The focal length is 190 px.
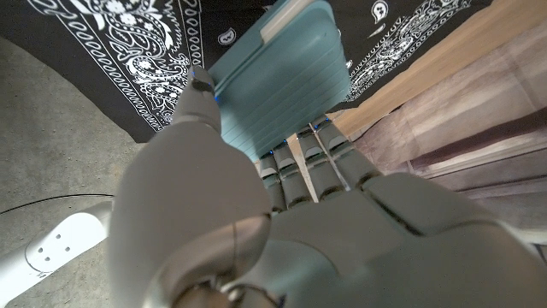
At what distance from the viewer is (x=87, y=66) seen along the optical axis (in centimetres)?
18.7

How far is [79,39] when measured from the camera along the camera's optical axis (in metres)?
0.162

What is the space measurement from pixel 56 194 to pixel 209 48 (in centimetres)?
93.4

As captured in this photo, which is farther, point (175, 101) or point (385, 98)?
point (385, 98)

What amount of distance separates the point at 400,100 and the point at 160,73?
0.652m

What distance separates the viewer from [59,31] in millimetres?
152

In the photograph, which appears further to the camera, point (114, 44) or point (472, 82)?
point (472, 82)

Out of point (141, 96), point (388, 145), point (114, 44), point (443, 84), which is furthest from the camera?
point (388, 145)

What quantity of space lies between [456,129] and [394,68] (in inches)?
12.06

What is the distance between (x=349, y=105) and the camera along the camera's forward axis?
0.497m

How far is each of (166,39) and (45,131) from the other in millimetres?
933

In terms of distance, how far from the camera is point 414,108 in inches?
23.73

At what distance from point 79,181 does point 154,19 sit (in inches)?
35.19

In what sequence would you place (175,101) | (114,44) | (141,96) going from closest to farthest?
1. (114,44)
2. (141,96)
3. (175,101)

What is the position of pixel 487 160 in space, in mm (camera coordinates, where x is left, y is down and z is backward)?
(-529, 4, -460)

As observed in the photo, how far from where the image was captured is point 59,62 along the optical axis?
0.581 ft

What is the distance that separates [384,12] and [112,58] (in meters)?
0.304

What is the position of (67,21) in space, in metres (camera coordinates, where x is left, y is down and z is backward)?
(0.156, -0.097, -0.147)

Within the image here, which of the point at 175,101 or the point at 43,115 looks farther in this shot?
the point at 43,115

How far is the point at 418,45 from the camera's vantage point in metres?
0.317

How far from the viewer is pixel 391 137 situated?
0.704 metres

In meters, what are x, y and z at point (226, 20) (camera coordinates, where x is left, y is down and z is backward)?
(0.042, -0.123, -0.185)

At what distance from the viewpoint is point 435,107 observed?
0.547m
